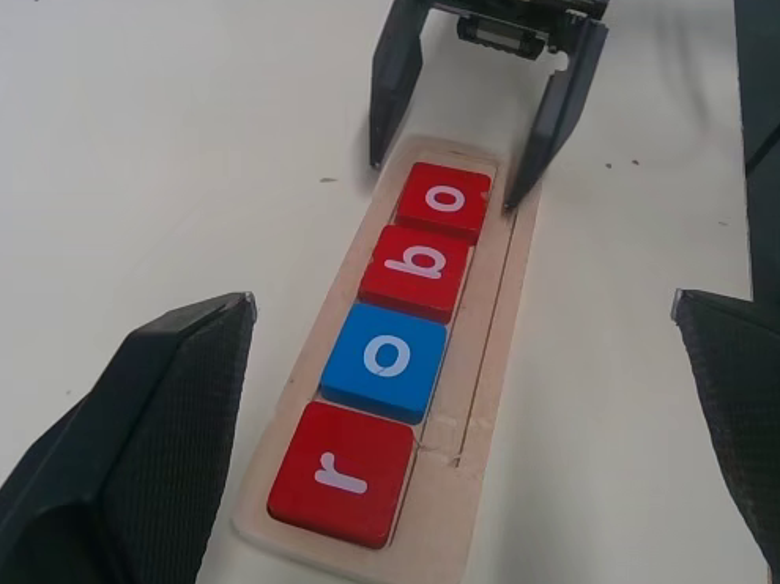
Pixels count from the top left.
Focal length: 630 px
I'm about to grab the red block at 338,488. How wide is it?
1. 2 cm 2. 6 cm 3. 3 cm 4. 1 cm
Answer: 3
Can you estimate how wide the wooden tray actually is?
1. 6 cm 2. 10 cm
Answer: 1
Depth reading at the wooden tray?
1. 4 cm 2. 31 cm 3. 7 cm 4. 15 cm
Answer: 4
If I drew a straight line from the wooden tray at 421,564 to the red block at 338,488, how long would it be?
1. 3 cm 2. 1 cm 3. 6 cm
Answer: 1
